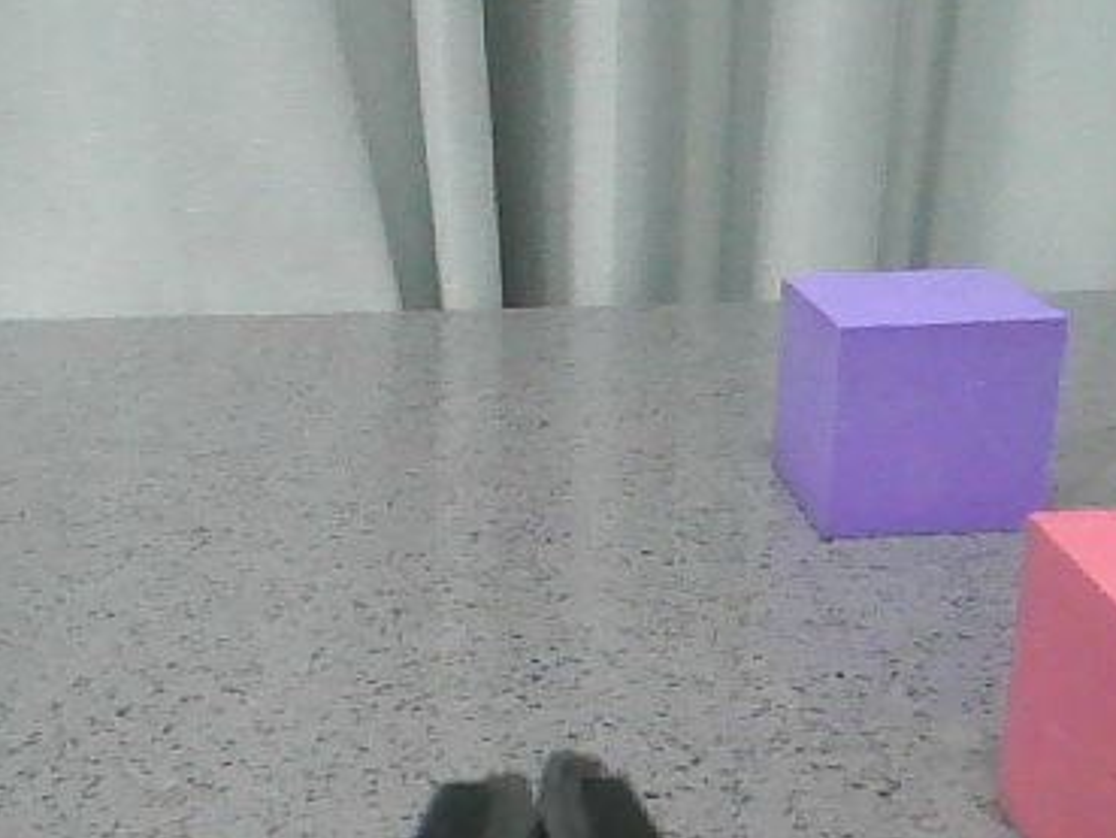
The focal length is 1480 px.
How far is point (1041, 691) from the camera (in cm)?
26.1
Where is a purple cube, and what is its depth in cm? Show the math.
Location: (920, 373)
Edges: (778, 403), (1057, 403)
Size in pixels = 1057 − 778 = 279 px
Real size ≈ 7.8 cm
Depth = focal length × real size / size in pixels = 1480 × 7.8 / 279 = 41.4 cm
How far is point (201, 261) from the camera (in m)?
0.631
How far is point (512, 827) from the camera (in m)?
0.108
